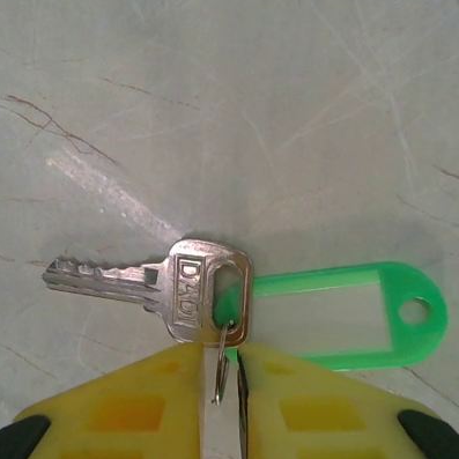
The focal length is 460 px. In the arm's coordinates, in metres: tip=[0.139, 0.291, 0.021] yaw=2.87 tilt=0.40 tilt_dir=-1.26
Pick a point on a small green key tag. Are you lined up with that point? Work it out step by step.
Small green key tag: at (294, 324)
Where the gripper would land: (230, 344)
Offset right in the picture ≈ 0.013 m
Offset up in the picture ≈ 0.005 m
Picture right, in the arm's axes = (cos(yaw), sin(yaw)) = (cos(2.87), sin(2.87)) = (-0.963, 0.268)
Picture up, in the arm's axes = (-sin(yaw), cos(yaw)) = (-0.268, -0.963)
Move = offset right · picture right + offset up · picture up = 0.013 · (-0.963, 0.268) + 0.005 · (-0.268, -0.963) = (-0.014, -0.001) m
Target = tip + move = (0.139, 0.291) + (-0.014, -0.001) = (0.125, 0.290) m
Distance to move = √((-0.014)² + (-0.001)²) = 0.014 m
Lined up (within 0.02 m)? 0.014 < 0.02, so yes
